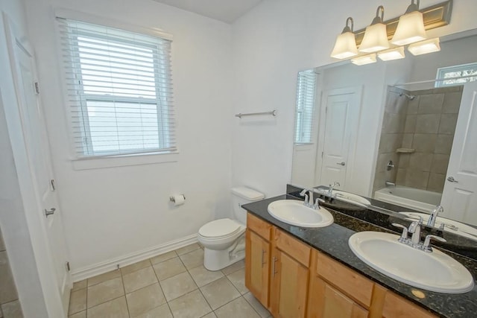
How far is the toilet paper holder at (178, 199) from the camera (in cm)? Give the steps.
Opposite edges: (169, 199), (185, 199)
Real size ≈ 18.5 cm
Size in pixels = 185 − 169 = 16 px
Focal length ≈ 210 px
Depth = focal length × real size / size in pixels = 210 × 18.5 / 16 = 242.8 cm
